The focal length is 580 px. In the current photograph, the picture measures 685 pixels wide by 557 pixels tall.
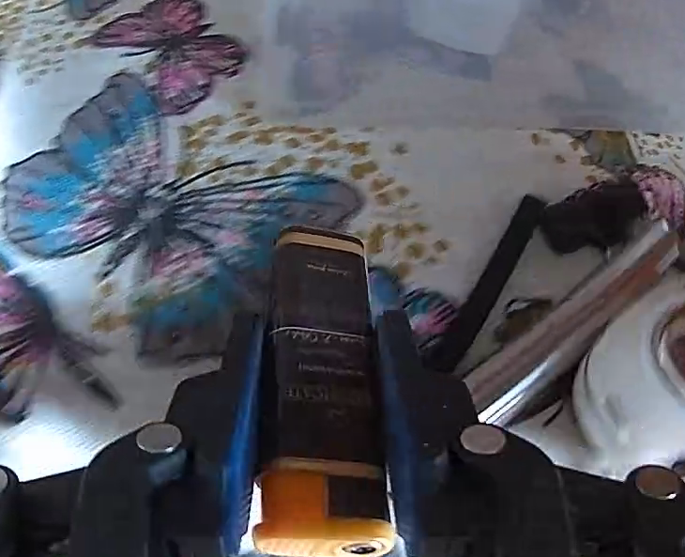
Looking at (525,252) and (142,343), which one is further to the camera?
(525,252)

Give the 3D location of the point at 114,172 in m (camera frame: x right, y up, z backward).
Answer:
(-0.061, 0.027, -0.144)

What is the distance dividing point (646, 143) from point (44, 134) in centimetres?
21.5

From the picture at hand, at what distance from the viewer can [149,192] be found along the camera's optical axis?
0.144 m

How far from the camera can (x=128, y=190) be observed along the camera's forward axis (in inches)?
5.62

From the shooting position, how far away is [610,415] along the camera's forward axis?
119 millimetres

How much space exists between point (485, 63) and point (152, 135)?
9.9cm

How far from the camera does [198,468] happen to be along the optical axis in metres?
0.079

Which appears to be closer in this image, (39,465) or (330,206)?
(39,465)

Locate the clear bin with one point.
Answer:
[510, 18]

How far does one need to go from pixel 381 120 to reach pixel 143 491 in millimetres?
133

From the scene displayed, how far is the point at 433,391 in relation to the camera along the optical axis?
96 mm

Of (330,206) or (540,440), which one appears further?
(330,206)

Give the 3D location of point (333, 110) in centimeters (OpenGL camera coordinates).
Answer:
(-0.3, 4.9, -16.4)

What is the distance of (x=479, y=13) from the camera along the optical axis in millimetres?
137

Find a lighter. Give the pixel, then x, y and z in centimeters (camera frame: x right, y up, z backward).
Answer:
(320, 329), at (-0.4, -1.0, -11.7)

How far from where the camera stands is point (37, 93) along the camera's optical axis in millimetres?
150

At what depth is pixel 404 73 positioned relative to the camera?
0.156 m

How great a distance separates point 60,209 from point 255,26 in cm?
9.6
